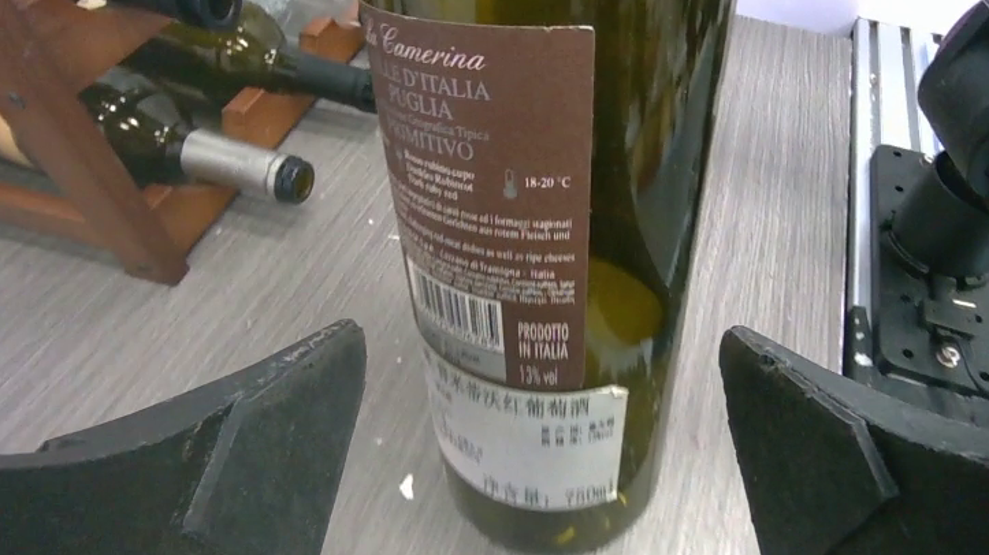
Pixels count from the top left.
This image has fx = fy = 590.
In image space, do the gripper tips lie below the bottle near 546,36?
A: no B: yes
B
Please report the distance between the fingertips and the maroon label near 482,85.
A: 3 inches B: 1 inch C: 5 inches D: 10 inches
A
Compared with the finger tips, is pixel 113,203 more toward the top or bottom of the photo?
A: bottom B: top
B
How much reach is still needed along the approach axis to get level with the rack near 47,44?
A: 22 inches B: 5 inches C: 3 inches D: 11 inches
B
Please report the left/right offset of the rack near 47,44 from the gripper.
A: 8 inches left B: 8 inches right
A
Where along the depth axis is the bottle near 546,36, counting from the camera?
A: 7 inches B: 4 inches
B
